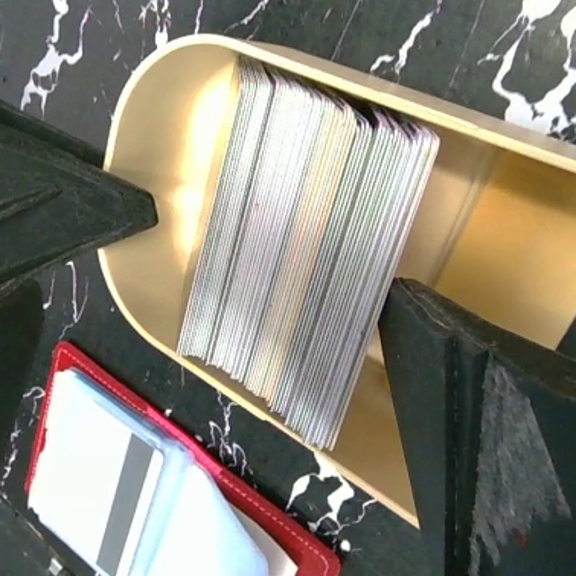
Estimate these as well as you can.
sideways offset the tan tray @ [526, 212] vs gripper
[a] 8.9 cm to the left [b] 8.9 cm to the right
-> [b]
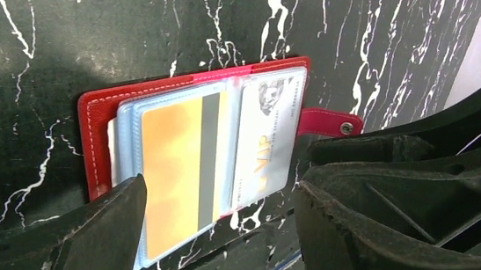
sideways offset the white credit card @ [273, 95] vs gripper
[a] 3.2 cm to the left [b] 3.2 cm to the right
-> [b]
